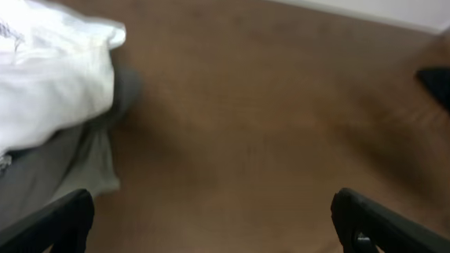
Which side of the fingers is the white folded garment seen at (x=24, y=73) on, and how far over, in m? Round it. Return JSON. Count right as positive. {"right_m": -0.15}
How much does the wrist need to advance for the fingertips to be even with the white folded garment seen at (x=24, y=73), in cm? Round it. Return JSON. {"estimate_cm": 13}
